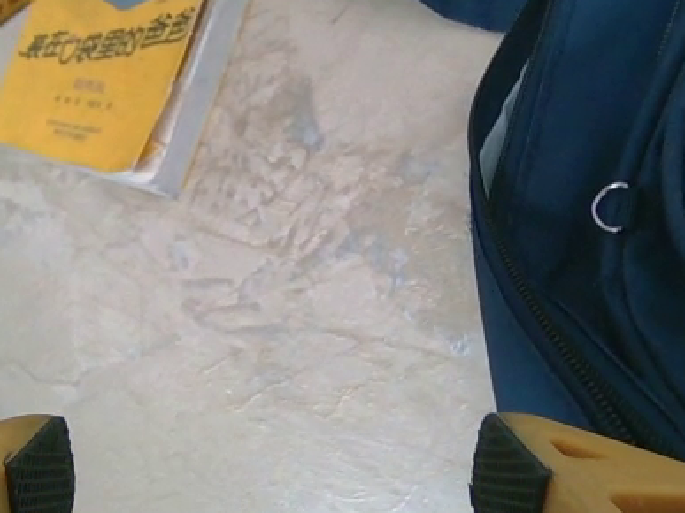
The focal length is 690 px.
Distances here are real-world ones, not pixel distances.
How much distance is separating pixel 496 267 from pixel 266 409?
4.39 inches

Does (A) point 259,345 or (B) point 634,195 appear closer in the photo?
(B) point 634,195

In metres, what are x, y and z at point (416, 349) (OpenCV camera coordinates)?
(0.024, 0.031, 0.239)

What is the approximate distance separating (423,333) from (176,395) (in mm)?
107

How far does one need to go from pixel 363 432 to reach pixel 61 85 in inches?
8.92

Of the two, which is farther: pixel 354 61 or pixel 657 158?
pixel 354 61

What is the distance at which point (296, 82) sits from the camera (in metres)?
0.286

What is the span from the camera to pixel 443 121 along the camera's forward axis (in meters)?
0.252

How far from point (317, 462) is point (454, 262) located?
84 millimetres

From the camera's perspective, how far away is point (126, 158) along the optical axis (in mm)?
295

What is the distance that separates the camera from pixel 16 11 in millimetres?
266

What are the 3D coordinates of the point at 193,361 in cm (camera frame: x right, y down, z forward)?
(-6.0, 4.2, 27.9)

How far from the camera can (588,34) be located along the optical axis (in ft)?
0.666

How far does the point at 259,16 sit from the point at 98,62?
0.278ft

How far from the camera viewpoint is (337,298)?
0.842 ft

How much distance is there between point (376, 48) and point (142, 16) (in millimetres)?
120

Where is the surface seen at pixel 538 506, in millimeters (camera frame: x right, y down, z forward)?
(21, 27, 79)

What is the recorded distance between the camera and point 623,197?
182mm

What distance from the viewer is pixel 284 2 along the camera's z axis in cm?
29.8

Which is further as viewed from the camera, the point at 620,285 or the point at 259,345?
the point at 259,345

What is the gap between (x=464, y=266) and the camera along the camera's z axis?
0.780 ft
